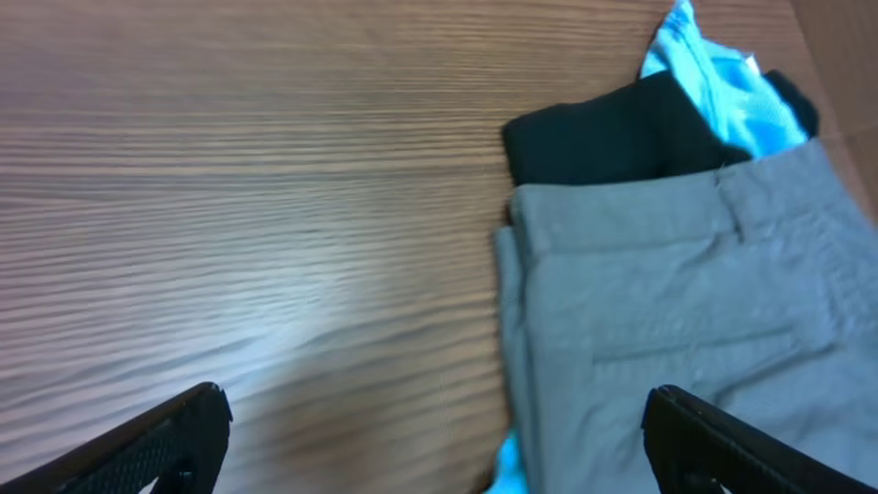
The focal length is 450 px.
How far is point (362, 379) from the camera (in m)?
0.235
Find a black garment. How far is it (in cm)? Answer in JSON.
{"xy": [629, 136], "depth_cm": 30.2}
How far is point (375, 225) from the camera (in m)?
0.258
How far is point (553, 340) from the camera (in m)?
0.244
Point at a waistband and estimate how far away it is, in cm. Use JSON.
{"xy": [683, 207], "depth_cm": 27.6}
